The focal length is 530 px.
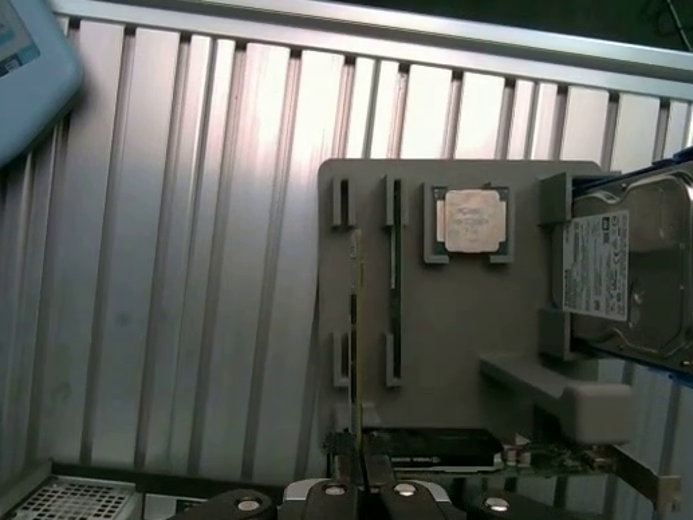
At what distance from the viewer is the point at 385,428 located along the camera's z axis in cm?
35.4

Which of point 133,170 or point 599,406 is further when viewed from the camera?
point 133,170

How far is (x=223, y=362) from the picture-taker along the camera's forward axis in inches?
14.83

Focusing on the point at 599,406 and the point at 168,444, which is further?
the point at 168,444

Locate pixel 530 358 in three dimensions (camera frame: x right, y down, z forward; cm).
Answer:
(13.4, 7.2, 38.7)

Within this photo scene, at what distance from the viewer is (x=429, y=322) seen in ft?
1.249

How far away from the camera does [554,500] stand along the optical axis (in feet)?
1.304

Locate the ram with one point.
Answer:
[358,346]

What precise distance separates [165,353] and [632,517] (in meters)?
0.376

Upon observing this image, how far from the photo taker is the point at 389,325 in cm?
37.7

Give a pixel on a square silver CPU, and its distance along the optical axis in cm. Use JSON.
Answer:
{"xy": [473, 220], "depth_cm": 37.2}

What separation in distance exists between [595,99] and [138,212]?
1.134ft

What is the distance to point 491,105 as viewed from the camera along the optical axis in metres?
0.397

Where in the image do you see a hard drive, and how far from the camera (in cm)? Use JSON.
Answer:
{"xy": [636, 271], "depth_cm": 28.7}

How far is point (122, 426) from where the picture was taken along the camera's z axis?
0.370 metres

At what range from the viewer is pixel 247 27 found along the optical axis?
0.384 metres

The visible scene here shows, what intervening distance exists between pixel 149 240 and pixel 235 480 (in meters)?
0.183

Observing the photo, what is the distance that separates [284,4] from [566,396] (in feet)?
1.047

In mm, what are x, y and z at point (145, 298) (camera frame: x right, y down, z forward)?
(-145, 28, 374)

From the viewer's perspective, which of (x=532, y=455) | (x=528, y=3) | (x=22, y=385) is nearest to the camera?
(x=532, y=455)
